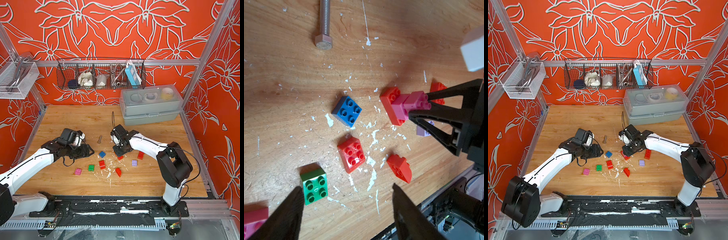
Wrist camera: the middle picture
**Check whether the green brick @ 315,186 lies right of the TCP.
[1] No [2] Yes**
1

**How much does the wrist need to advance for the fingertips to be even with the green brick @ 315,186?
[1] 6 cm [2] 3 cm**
1

